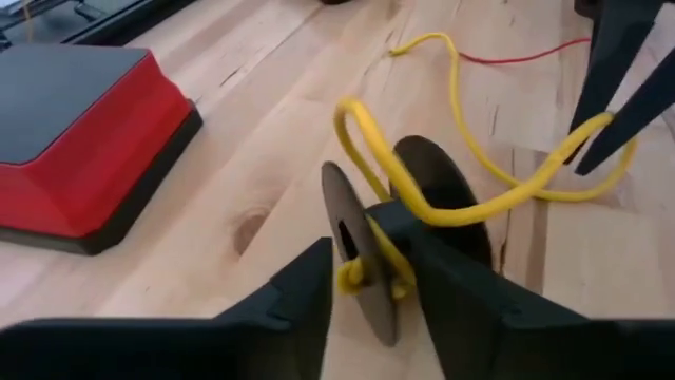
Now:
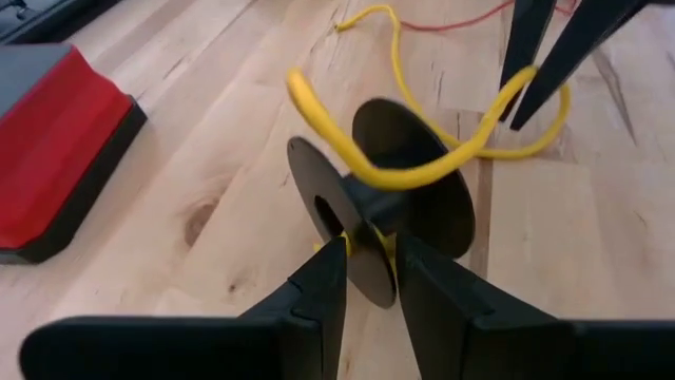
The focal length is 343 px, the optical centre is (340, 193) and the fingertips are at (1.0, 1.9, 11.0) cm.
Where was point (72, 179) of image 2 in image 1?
[131, 178]
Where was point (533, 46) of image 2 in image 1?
[610, 92]
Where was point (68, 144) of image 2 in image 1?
[132, 144]
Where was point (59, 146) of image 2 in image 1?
[124, 146]
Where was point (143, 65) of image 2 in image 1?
[201, 72]
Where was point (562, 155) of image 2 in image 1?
[622, 203]
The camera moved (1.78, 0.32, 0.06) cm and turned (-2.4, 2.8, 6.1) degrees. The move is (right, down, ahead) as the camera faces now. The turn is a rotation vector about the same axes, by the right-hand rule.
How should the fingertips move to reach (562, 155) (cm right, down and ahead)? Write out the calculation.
Match in image 1: (622, 203)
Lens distortion: small
Without the rotation = (622, 203) rotated by (2.4, -2.8, -6.1) degrees = (594, 160)
Parallax in x = 594 − 562 = 32 px
Pixels from centre = 594 − 340 = 254 px
Depth = (focal length × move right − pixels from centre × move ahead) ÷ parallax = (343 × 1.78 − 254 × 0.06) ÷ 32 = (610.54 − 15.24) ÷ 32 = 595.3 ÷ 32 = 18.6 cm
Right of the camera ≈ 12.2 cm
Down from the camera ≈ -2.1 cm
From the fingertips = (right, down, depth) − fingertips = (12.2, -2.1, 18.6) − (1.0, 1.9, 11.0) = (11.2, -4.0, 7.6) cm
Is that point where the fingertips would close? no
